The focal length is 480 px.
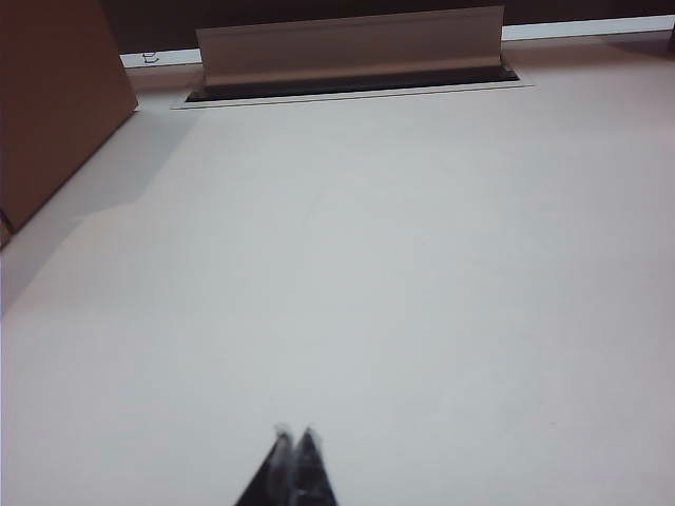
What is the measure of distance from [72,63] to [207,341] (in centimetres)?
32.0

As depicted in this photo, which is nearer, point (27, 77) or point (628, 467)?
point (628, 467)

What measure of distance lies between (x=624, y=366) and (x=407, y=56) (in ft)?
1.580

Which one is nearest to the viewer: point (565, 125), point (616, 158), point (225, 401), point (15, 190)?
point (225, 401)

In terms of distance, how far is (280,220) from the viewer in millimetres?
351

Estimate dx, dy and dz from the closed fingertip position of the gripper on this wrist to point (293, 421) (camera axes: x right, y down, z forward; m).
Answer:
(-0.014, 0.041, 0.126)

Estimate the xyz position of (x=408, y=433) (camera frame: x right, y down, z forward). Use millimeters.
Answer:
(29, 81, 213)

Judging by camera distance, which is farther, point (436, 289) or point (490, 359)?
point (436, 289)

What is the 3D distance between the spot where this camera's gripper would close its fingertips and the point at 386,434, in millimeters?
129

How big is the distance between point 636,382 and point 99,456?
0.813ft

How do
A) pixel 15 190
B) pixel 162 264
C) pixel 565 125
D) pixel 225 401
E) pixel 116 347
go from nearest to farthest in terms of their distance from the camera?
pixel 225 401
pixel 116 347
pixel 162 264
pixel 15 190
pixel 565 125

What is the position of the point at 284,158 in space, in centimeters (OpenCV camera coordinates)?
(-5.3, -8.3, 42.8)

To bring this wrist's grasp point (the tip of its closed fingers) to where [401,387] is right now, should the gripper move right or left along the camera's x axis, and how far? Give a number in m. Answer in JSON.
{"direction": "right", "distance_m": 0.037}

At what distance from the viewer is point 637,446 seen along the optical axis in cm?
20.1

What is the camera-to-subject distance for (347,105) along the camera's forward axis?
1.683 feet

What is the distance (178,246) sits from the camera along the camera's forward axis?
0.335 meters

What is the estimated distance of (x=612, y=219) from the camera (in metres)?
0.323

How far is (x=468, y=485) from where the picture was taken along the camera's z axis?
19.4cm

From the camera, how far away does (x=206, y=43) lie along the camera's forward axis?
60.2 cm

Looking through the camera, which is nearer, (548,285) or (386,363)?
(386,363)

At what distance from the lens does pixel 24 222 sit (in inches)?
14.73

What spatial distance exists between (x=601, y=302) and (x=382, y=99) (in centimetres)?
33.4

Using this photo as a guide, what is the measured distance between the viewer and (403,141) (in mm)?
435

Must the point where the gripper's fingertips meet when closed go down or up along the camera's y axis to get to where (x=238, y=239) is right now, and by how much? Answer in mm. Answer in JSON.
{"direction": "up", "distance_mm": 45}

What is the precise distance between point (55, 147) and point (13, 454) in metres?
0.276

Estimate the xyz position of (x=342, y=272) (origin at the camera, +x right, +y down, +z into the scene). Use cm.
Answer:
(-0.1, 1.3, 30.0)

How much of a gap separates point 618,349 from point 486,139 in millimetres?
239
